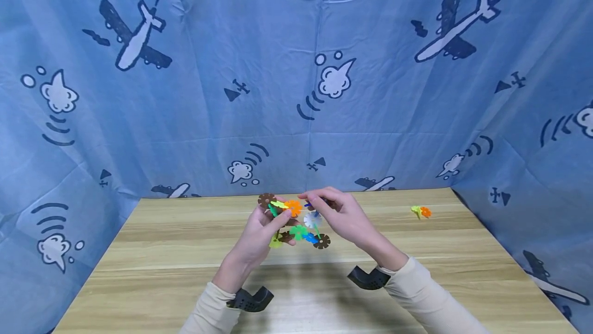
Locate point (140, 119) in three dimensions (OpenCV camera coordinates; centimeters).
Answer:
(-35.9, -12.6, 53.8)

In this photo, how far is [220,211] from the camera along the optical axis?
677 millimetres

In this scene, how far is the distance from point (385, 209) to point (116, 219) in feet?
2.61

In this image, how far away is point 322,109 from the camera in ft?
1.76

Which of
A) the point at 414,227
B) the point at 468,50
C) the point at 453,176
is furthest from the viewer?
the point at 453,176

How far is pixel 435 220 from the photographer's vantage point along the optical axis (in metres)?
0.62

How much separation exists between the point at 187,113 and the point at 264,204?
328 mm

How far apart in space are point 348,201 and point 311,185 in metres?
0.33

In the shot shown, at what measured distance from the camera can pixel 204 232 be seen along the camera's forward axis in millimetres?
605

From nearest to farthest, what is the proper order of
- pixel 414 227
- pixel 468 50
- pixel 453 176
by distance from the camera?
pixel 468 50, pixel 414 227, pixel 453 176

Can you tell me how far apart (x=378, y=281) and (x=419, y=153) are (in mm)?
430

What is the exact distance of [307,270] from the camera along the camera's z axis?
1.690ft

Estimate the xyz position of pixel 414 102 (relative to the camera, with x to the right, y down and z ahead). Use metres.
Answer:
(0.303, -0.168, 0.527)

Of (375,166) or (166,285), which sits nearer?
(166,285)

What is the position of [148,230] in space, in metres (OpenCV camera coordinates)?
(-0.386, 0.196, 0.613)

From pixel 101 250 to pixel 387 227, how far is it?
744 mm

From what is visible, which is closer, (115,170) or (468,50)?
(468,50)

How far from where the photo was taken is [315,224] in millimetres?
394

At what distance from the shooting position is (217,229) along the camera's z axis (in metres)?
0.61

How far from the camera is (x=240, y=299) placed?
34.9 cm

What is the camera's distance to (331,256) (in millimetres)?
540

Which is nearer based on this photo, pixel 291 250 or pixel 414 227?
pixel 291 250

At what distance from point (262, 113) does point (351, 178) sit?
1.131 ft
